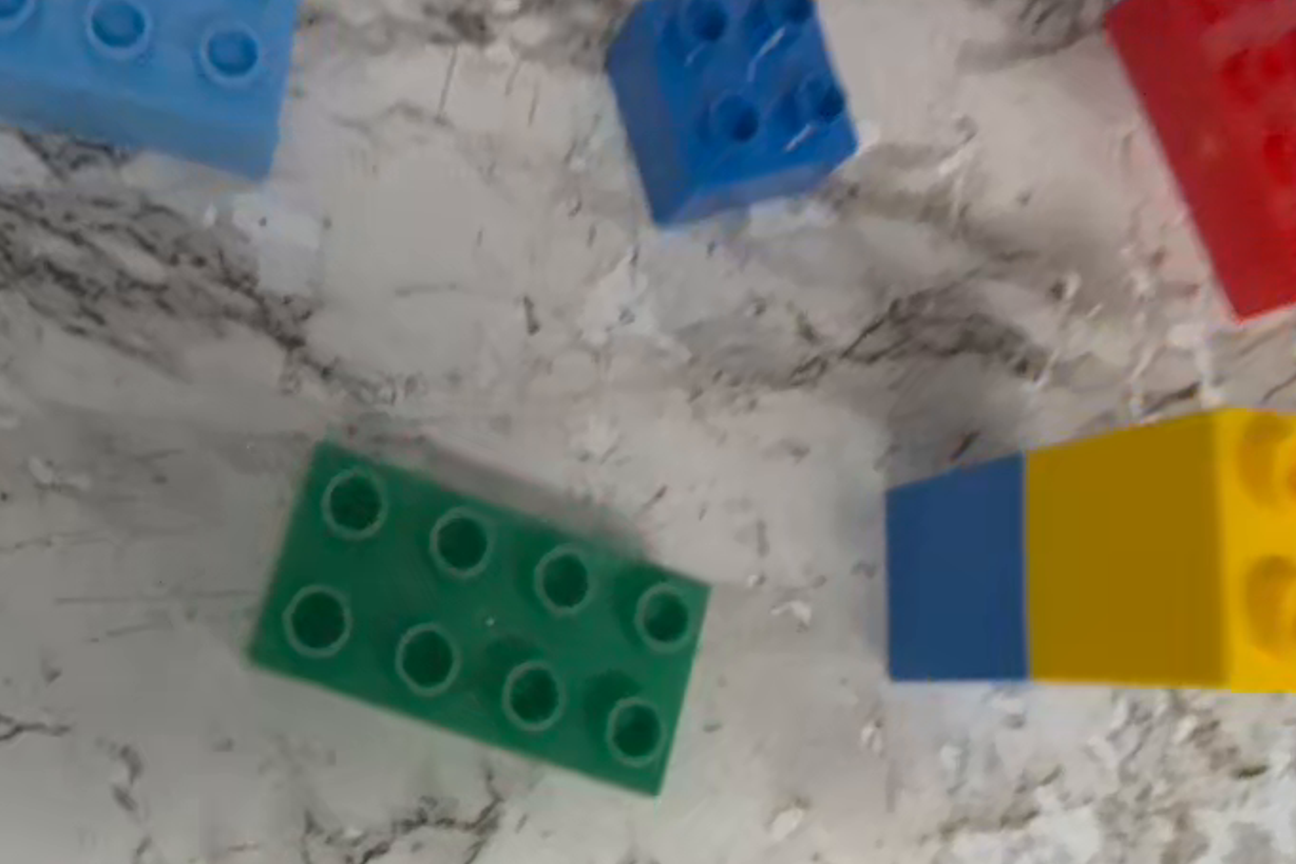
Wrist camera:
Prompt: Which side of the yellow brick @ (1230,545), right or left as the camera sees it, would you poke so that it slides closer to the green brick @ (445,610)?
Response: right

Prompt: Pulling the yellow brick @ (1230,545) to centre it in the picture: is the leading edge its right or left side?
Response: left

